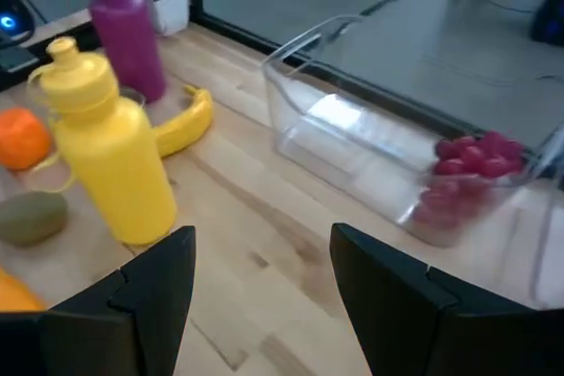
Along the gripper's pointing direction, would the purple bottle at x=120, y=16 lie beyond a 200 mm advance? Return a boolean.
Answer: true
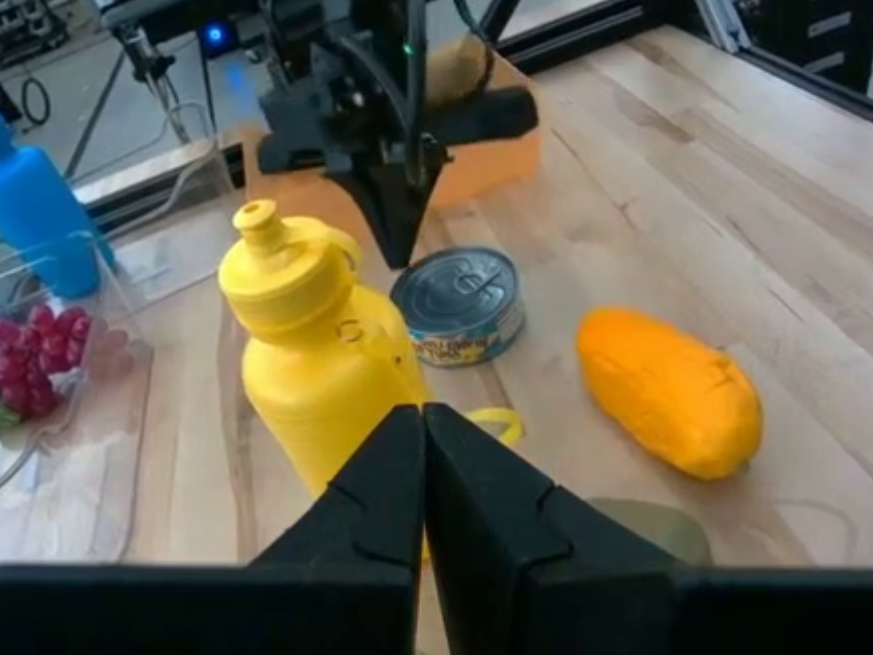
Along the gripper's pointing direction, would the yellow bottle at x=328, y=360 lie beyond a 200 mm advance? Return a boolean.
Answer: false
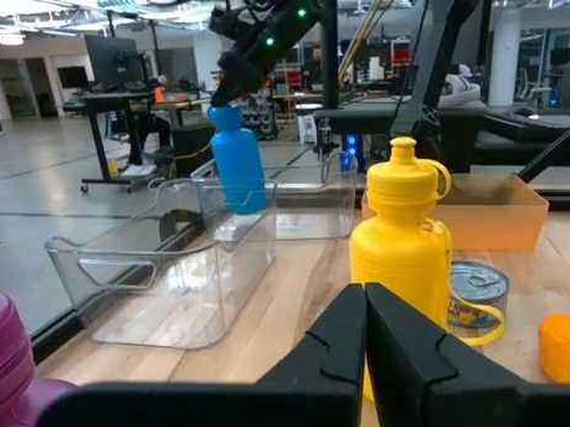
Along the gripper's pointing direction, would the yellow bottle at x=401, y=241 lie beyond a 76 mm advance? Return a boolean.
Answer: true
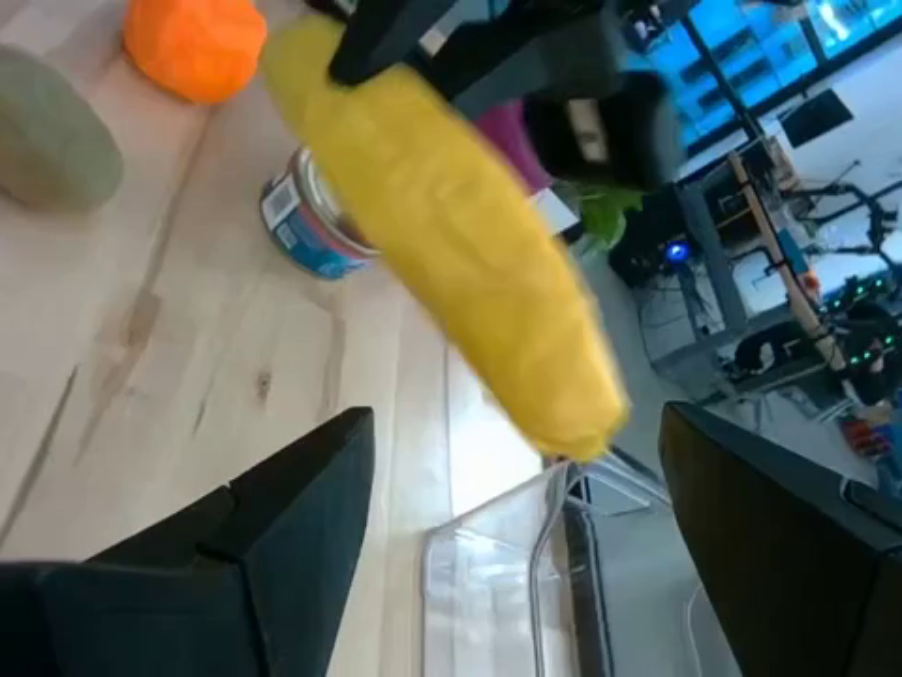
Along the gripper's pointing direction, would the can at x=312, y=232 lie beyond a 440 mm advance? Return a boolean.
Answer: false
